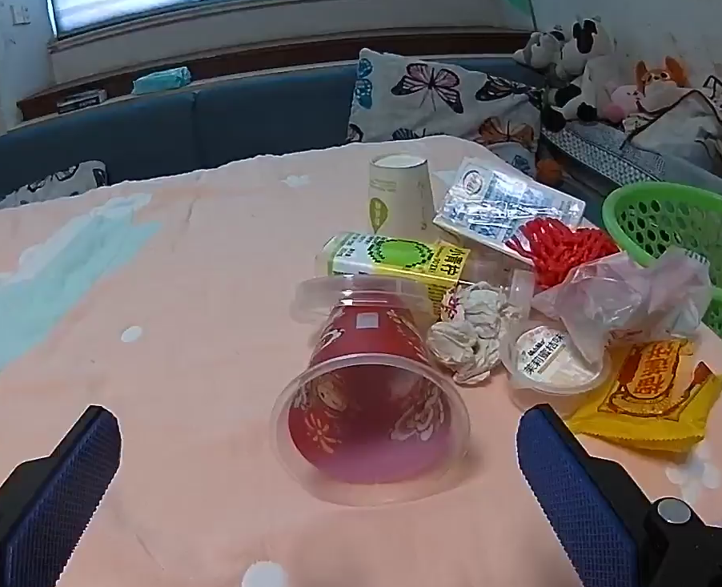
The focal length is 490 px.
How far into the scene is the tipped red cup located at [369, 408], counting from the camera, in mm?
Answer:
285 mm.
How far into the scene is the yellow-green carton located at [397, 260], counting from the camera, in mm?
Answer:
359 mm.
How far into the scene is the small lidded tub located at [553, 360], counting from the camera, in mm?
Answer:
279 mm.
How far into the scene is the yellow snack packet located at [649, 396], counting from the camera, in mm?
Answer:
241 mm.
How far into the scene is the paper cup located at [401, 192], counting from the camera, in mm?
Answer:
426 mm.
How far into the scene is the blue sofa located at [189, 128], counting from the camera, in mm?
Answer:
1364 mm.
